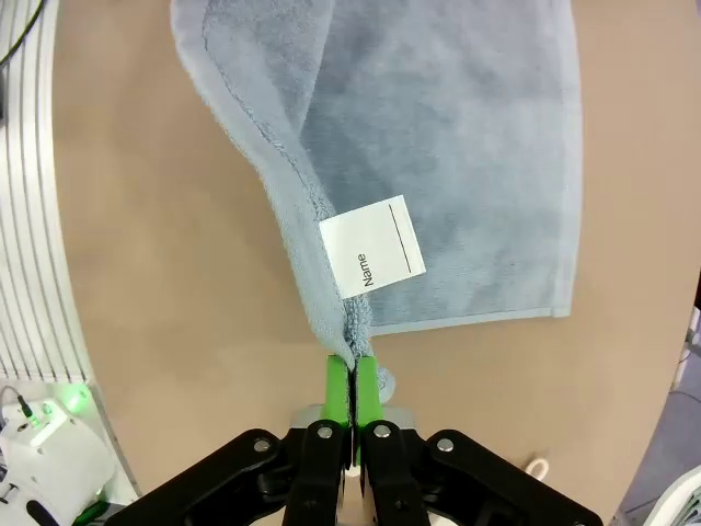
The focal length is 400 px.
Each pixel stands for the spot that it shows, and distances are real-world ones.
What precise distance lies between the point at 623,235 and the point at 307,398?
29.9cm

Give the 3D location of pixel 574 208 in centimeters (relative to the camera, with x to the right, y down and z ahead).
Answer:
(17.2, -4.9, 27.1)

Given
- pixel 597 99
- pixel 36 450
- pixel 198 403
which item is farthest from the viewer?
pixel 36 450

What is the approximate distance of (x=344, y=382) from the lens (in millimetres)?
129

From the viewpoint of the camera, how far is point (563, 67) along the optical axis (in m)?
0.241

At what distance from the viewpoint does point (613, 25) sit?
23.2cm

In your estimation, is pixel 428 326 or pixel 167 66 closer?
pixel 167 66

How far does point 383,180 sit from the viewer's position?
259mm

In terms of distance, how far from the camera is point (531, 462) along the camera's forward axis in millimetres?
342

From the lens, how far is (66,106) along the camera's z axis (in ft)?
0.746

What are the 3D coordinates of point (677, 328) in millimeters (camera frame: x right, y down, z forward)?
(344, 60, 315)

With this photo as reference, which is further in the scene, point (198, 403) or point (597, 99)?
point (198, 403)

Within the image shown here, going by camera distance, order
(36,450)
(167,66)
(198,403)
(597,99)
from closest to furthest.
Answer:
(167,66), (597,99), (198,403), (36,450)

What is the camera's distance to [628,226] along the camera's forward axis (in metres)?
0.280

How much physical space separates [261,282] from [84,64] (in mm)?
221

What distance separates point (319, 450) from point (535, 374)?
0.913 feet

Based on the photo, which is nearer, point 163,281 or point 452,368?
point 163,281

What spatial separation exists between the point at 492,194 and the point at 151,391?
1.025 feet

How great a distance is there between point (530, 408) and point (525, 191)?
195mm

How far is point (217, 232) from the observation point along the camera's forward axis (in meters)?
0.264

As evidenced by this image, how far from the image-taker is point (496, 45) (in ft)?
0.773

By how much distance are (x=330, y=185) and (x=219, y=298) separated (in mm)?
113

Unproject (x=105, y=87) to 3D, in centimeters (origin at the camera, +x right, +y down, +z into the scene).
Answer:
(-18.0, -13.5, 22.7)
